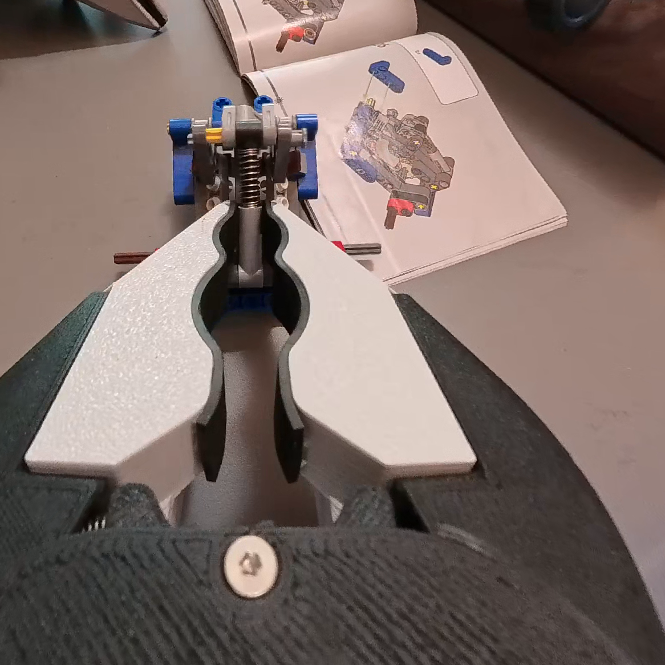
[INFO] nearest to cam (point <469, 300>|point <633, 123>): Point <469, 300>
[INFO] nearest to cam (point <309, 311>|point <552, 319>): Point <309, 311>
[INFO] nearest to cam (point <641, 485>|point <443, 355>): Point <443, 355>
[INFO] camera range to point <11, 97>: 19 cm
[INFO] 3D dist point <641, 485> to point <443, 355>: 13 cm
